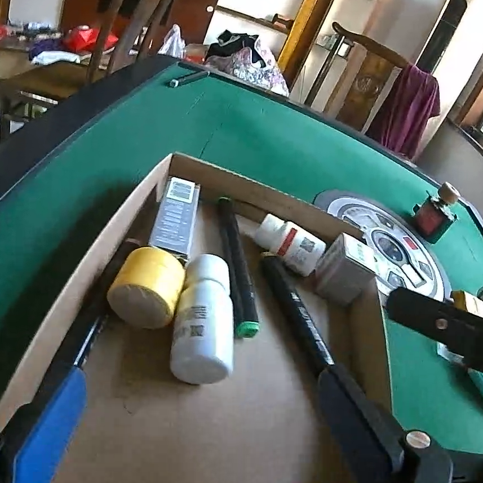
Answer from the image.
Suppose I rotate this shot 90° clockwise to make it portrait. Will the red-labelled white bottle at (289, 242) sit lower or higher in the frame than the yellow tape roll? lower
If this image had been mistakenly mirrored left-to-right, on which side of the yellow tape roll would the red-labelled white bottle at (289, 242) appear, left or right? left
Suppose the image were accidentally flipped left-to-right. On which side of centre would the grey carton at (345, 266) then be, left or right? left
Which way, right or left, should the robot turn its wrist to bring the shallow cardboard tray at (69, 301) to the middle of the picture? left
